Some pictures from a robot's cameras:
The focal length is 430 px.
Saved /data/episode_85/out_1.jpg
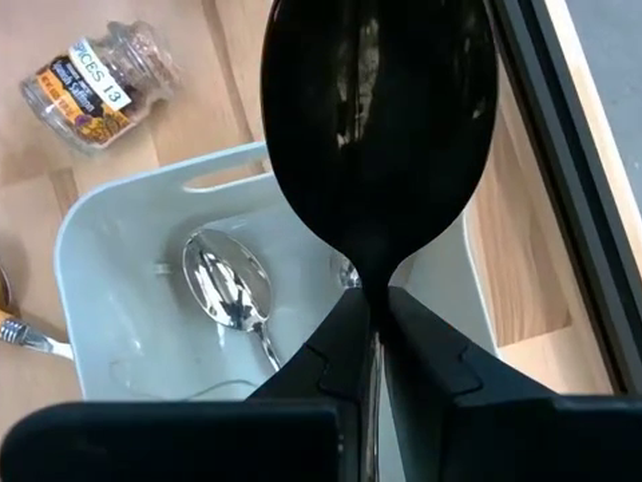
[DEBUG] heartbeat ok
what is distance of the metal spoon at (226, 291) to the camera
20.1 cm
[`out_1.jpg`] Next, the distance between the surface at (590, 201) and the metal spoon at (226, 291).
17.6 cm
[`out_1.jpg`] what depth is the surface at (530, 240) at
21.3 cm
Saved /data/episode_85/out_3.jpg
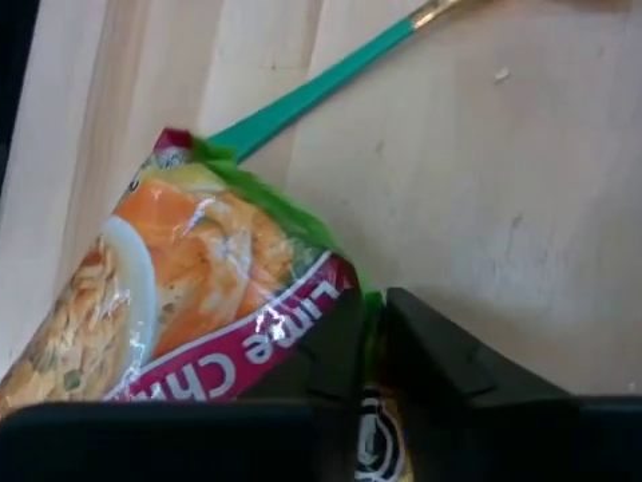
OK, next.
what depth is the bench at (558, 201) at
10.0 cm
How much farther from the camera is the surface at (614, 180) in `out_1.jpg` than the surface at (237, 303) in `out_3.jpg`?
9.7 cm
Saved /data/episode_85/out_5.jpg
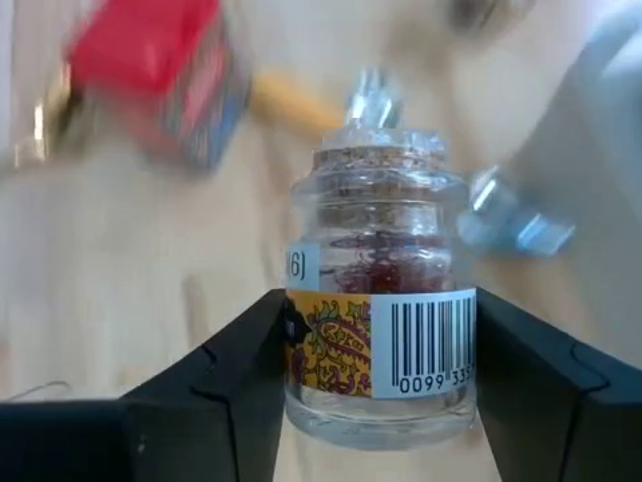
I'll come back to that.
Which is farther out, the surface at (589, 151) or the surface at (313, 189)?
The surface at (589, 151)
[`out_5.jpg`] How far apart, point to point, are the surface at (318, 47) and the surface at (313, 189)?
21.3 cm
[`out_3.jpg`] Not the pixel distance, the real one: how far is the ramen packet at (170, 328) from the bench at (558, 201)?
9.6 cm
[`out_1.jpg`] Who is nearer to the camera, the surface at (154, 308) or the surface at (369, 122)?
The surface at (369, 122)
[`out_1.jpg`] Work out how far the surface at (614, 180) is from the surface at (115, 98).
23.3 cm
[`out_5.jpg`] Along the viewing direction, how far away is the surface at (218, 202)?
24.2 cm
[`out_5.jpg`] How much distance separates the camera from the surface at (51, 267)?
23.4 cm
